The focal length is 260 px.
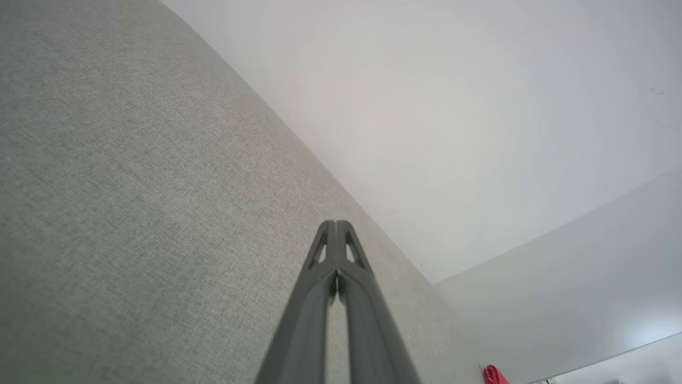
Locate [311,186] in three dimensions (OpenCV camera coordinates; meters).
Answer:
(-0.042, 0.004, 0.379)

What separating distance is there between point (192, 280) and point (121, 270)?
0.042 metres

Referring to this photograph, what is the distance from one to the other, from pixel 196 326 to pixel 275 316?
0.063 m

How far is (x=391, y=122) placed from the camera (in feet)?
2.017

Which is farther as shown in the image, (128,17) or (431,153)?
(431,153)

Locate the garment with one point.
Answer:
(494,375)

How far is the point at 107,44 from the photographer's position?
0.241 metres

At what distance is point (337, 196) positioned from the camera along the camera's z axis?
428mm

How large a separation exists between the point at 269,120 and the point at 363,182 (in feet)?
1.130

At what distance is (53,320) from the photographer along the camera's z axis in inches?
4.60

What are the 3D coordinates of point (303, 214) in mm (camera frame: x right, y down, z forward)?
(-45, 38, 317)

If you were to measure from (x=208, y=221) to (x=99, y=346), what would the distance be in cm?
10.1

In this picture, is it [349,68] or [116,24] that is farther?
[349,68]

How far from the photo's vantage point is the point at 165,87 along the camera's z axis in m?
0.265

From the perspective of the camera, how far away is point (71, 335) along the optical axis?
0.390ft

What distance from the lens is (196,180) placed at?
0.225 meters

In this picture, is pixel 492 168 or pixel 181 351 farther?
pixel 492 168

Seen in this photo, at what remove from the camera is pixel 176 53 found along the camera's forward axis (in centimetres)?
32.0
